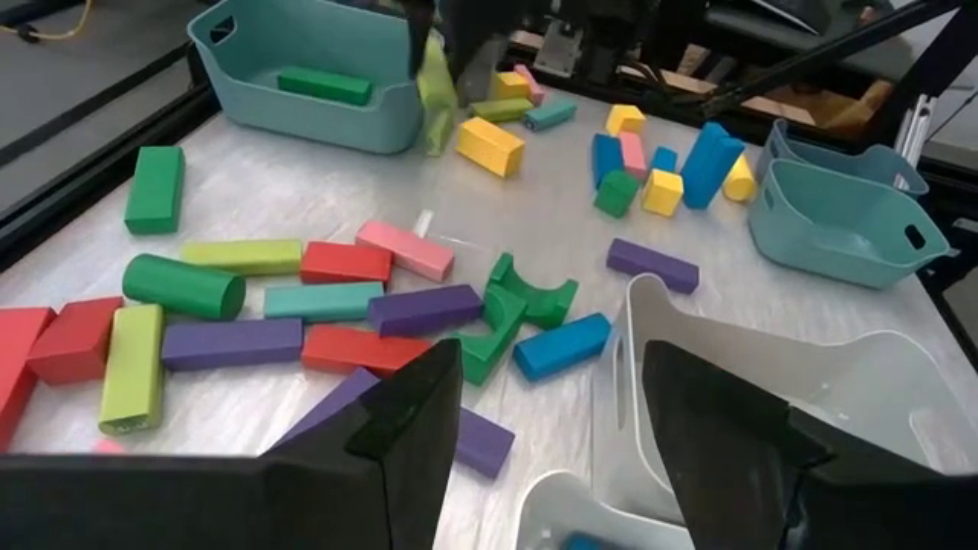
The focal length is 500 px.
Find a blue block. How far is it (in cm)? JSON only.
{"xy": [569, 344], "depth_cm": 33.9}
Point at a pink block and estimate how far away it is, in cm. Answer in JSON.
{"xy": [422, 257], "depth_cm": 36.9}
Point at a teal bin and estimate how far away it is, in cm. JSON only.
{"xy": [841, 228], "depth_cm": 52.6}
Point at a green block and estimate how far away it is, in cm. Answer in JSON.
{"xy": [155, 191], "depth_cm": 36.1}
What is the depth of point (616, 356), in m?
0.295
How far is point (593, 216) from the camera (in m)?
0.471
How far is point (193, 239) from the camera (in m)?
0.359
